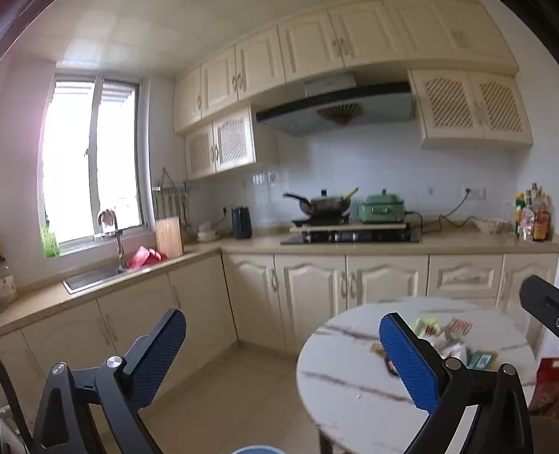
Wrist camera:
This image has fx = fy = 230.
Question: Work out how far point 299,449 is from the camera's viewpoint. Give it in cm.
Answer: 67 cm

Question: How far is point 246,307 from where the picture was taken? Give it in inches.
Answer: 60 in

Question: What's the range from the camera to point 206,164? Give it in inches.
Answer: 76 in

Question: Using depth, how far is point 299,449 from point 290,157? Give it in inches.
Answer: 76 in

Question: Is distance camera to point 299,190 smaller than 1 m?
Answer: no

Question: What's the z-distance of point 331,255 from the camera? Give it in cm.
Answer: 121 cm

